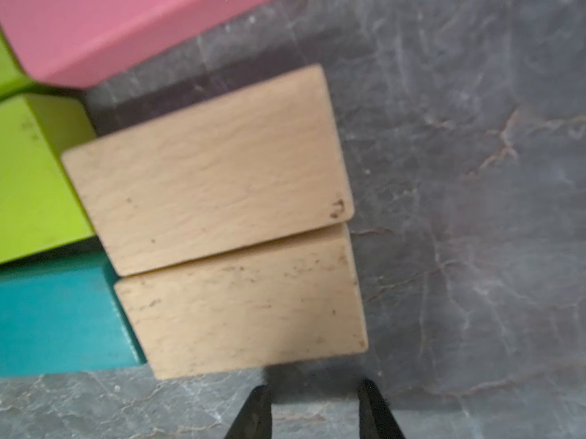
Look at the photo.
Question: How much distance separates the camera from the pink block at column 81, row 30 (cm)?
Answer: Approximately 6 cm.

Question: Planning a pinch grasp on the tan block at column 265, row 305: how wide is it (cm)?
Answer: Approximately 3 cm.

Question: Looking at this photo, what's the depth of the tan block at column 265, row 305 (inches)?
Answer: Approximately 3 in.

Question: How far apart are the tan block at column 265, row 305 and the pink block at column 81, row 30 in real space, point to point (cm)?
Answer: Approximately 6 cm.

